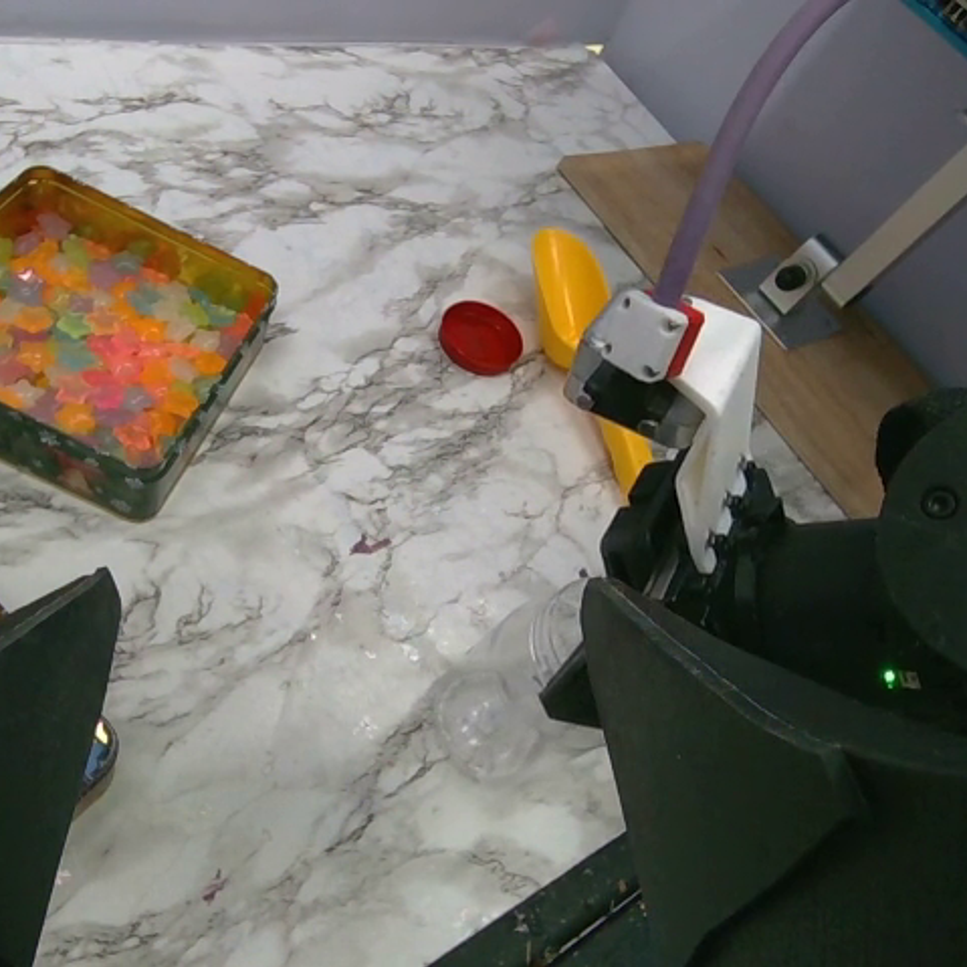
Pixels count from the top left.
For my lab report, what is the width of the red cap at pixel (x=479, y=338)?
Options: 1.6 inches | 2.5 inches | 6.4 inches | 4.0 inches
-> 2.5 inches
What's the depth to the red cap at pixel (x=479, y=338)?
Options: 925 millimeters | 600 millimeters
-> 600 millimeters
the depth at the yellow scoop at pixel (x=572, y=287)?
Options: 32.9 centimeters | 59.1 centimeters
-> 59.1 centimeters
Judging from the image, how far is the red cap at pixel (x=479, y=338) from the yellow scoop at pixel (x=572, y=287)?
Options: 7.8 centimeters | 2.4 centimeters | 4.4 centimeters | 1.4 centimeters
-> 7.8 centimeters
